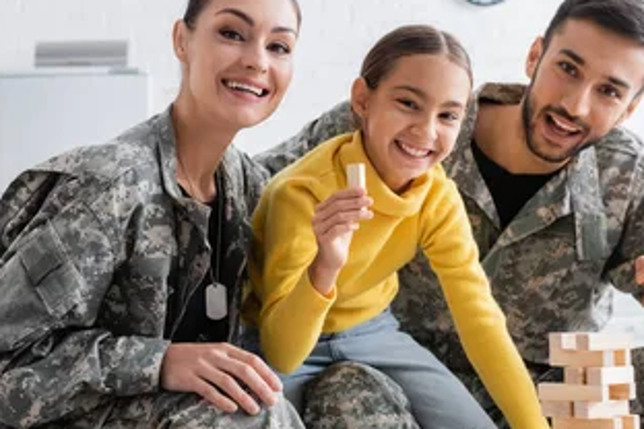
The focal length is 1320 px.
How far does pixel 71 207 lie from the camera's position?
1.90 m

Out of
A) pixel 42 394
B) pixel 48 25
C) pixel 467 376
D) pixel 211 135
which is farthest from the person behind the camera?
pixel 48 25

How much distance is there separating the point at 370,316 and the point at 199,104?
1.63ft

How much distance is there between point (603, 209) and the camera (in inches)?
99.0

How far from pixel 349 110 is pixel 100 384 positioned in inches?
37.3

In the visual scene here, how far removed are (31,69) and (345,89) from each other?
1.41m

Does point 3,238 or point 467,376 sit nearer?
point 3,238

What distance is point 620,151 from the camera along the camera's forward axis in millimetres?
2587

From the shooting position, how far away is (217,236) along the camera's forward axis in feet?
6.84

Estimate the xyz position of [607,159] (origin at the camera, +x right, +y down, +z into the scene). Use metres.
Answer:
(0.54, -0.10, 2.57)

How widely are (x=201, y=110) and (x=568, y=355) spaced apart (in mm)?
798

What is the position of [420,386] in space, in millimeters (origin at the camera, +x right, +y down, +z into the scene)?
(162, 287, 2223)

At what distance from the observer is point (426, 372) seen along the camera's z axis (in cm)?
226

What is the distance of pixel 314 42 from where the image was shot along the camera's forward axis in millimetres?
6055

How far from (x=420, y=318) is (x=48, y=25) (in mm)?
3959

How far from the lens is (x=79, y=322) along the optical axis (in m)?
1.86

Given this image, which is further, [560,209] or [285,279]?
[560,209]

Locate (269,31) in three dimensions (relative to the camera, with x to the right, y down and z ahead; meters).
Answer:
(-0.08, -0.29, 2.09)

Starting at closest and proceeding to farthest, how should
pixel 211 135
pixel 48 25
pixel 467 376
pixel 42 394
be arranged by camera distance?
1. pixel 42 394
2. pixel 211 135
3. pixel 467 376
4. pixel 48 25

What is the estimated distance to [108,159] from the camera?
1.95 m

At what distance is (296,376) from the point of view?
2194mm

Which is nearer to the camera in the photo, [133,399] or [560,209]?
[133,399]

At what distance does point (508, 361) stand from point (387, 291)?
1.02ft
